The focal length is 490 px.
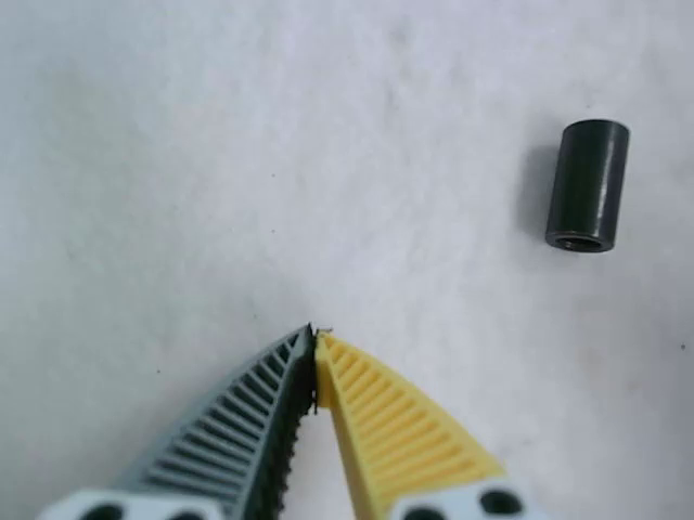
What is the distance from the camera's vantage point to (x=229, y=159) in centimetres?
16.0

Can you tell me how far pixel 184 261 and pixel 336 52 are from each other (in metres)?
0.09

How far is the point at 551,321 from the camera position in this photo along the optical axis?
14.4 cm

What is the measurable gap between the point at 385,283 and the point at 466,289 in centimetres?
2.4

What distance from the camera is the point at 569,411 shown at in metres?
0.14

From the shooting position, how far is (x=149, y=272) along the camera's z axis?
0.510 feet

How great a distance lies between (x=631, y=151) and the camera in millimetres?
151

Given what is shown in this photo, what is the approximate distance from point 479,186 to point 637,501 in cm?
9.9

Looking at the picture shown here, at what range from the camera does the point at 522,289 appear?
0.479ft

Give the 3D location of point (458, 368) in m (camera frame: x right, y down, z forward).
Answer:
(0.032, 0.031, 0.143)

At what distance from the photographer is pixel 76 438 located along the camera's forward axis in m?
0.15

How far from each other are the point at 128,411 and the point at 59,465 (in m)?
0.03

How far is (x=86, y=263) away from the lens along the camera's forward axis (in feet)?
0.52

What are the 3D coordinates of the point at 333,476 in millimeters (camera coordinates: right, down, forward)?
(-4, 61, 141)

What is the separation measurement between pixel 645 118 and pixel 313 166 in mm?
104

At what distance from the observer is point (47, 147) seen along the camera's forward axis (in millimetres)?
166

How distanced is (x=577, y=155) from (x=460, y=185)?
0.110 ft

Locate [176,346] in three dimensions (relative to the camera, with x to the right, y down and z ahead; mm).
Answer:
(-53, 26, 151)
